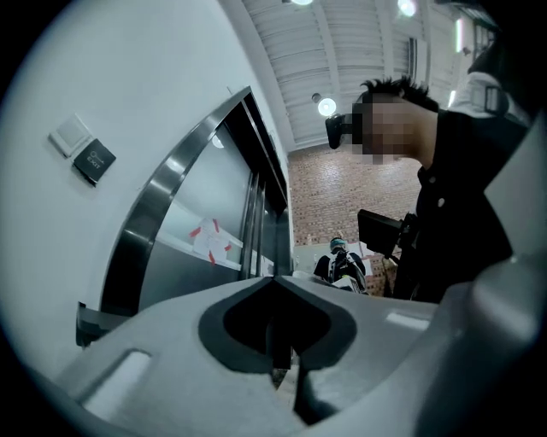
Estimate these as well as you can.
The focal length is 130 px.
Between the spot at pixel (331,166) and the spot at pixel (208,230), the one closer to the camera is the spot at pixel (208,230).
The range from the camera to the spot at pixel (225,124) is 44.2 in.
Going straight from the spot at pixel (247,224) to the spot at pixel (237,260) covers 14.9 in.
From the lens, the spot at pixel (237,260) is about 40.3 in away.
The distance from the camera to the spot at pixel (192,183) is 27.7 in.
